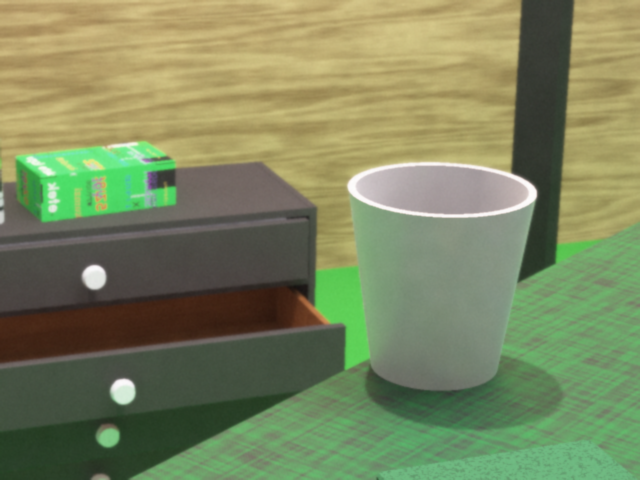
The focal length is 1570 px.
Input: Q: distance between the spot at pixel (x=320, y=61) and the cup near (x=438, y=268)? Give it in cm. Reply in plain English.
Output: Around 233.9 cm.
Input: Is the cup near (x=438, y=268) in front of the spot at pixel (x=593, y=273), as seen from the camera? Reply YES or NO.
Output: YES
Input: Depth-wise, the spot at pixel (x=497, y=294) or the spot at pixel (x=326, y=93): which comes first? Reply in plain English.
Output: The spot at pixel (x=497, y=294), it seems.
